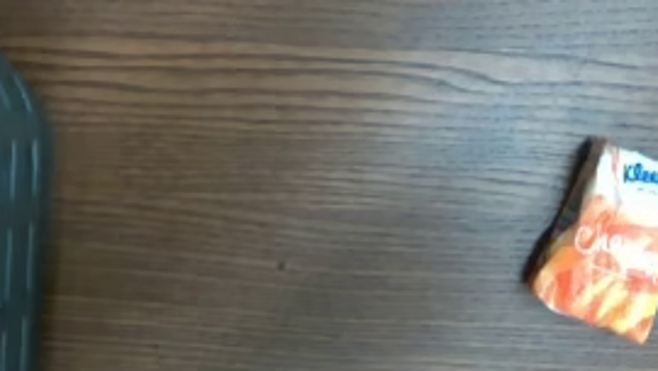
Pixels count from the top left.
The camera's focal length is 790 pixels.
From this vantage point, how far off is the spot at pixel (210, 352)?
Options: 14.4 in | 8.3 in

14.4 in

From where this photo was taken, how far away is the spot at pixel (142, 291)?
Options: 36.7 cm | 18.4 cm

36.7 cm

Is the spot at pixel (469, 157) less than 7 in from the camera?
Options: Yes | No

No

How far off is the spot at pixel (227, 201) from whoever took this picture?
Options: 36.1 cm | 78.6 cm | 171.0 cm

36.1 cm

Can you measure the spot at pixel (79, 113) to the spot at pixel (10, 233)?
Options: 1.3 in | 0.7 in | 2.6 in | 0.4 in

2.6 in

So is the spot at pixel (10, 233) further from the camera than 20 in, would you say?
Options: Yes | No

No

